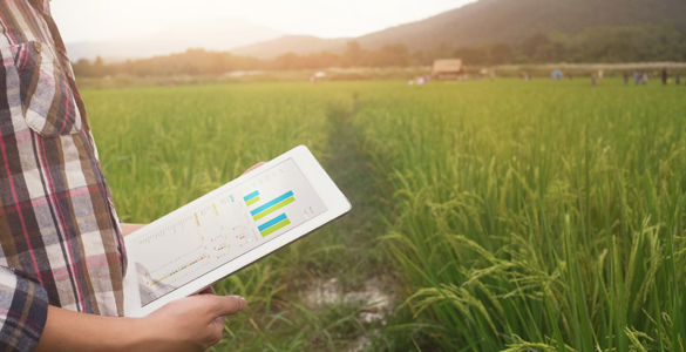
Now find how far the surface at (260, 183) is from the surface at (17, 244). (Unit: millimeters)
217 mm

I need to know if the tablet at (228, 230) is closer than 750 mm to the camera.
yes

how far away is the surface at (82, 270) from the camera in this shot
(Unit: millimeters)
386 mm

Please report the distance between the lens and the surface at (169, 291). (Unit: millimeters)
452 mm

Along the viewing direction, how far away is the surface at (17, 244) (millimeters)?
360 mm

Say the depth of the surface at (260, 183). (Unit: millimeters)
509 mm

